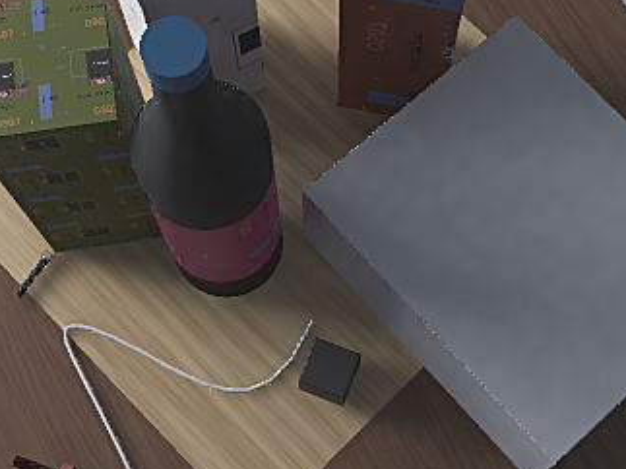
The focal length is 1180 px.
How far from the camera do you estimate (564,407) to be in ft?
2.236

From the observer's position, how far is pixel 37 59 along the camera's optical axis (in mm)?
631

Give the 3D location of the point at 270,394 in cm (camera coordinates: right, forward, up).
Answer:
(-2.8, 78.0, -10.6)

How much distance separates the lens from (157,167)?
60.8cm

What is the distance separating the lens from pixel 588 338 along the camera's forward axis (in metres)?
0.694

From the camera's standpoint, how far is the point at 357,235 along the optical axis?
28.13 inches

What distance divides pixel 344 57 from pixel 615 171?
18.7 centimetres

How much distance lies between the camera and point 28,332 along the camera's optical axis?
0.796 m

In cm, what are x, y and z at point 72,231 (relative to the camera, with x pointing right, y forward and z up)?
(-15.7, 77.5, 0.2)

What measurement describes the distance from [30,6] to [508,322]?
0.326 m

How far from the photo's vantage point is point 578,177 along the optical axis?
72.4 cm

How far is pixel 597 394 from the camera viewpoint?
26.91 inches

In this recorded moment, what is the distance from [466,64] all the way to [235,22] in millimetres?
148
